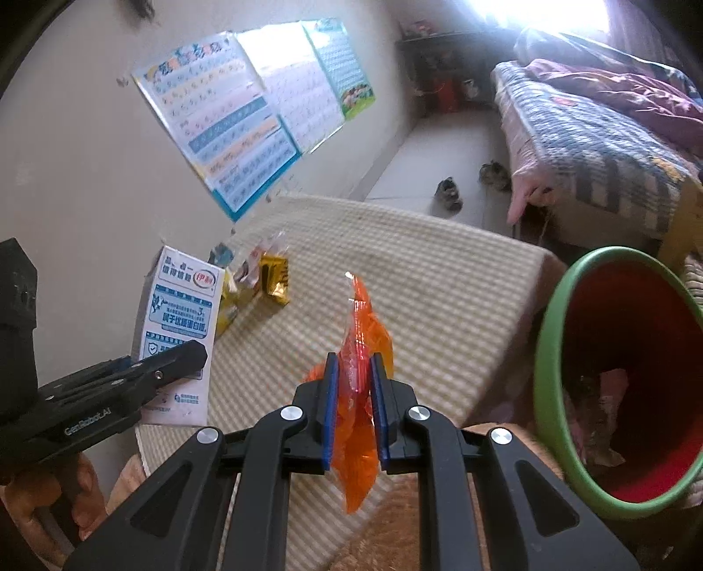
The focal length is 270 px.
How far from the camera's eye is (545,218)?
1.134ft

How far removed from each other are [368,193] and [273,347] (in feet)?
3.90

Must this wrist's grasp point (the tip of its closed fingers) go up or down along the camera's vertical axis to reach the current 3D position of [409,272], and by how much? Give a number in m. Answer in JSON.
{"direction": "up", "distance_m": 0.063}

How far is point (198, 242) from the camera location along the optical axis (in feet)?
2.13

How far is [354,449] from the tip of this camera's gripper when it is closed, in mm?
39

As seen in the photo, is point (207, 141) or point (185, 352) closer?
point (185, 352)

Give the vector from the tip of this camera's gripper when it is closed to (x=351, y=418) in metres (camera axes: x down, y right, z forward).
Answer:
(0.016, -0.001, -0.020)

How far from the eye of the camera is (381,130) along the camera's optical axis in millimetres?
1374

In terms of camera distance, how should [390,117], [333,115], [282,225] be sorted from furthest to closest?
[390,117] > [333,115] > [282,225]

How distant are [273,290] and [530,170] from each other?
0.40 m

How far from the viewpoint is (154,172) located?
490 mm

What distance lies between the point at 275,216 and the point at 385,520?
52.3cm

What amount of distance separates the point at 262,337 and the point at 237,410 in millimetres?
96

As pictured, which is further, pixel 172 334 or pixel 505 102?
pixel 505 102

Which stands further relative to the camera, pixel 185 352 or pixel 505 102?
pixel 505 102

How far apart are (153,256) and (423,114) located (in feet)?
7.24

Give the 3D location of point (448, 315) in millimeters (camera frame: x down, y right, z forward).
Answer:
(18, 92, 247)

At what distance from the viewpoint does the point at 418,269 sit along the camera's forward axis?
0.971 ft

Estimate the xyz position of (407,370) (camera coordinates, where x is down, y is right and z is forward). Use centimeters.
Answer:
(6.6, 4.9, 22.9)

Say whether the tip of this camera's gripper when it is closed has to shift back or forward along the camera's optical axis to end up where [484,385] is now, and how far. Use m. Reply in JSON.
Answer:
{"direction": "forward", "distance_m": 0.067}

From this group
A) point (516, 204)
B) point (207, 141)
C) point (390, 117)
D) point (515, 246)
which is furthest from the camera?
point (390, 117)

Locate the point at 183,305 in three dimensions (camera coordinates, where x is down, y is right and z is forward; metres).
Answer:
(0.006, -0.104, 0.145)

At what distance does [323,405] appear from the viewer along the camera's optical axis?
8.2 cm

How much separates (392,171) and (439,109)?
1.12 metres

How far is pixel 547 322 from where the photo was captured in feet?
0.55

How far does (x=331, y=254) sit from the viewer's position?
0.37 meters

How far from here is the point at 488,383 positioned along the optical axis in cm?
19.7
